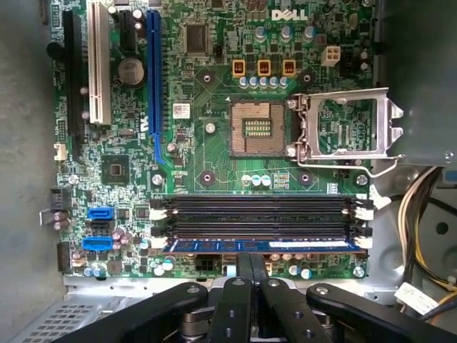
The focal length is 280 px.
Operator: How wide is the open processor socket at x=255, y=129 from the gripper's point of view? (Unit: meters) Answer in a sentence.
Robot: From the image, the width of the open processor socket at x=255, y=129 is estimated at 0.039 m.
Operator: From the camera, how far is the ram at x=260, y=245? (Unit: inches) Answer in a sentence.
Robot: The range from the camera to the ram at x=260, y=245 is 7.7 in.
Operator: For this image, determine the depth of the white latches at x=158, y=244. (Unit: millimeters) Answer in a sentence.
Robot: Along the camera's viewing axis, the white latches at x=158, y=244 is 204 mm out.
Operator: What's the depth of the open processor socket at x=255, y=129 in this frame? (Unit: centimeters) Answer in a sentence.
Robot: In this image, the depth of the open processor socket at x=255, y=129 is roughly 21.4 cm.
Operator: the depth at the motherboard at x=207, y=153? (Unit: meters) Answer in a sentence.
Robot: In camera coordinates, the motherboard at x=207, y=153 has a depth of 0.216 m.
